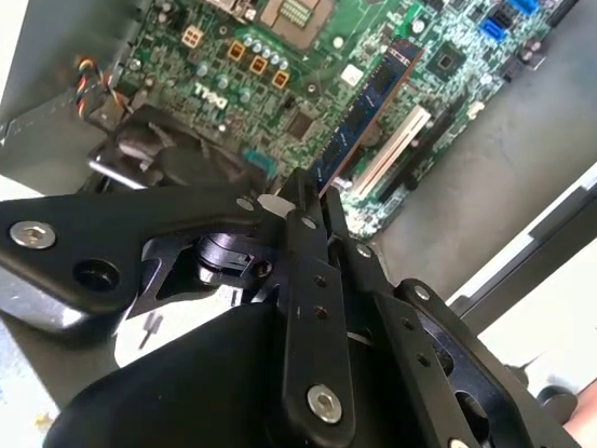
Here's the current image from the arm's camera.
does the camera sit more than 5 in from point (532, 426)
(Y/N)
N

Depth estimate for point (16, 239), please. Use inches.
approximately 2.7 in

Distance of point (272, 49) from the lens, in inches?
approximately 12.0 in

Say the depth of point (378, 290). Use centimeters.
approximately 10.7 cm

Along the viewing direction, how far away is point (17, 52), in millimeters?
approximately 172 mm

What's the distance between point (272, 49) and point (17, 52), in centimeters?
approximately 17.3 cm

